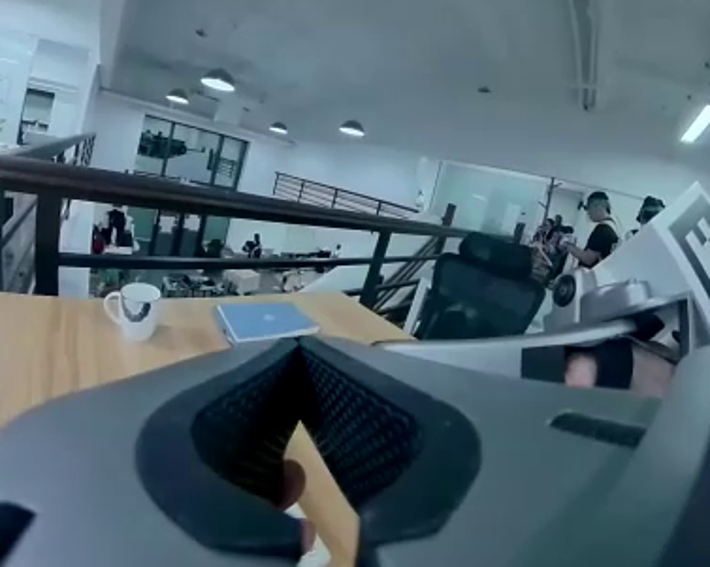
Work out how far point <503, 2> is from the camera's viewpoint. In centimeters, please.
197.9 cm

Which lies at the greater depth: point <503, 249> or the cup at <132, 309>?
point <503, 249>

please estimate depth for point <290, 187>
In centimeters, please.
630.7 cm

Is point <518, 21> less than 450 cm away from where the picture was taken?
yep

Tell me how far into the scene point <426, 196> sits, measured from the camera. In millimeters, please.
6113 mm

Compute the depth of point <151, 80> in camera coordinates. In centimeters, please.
353.0 cm

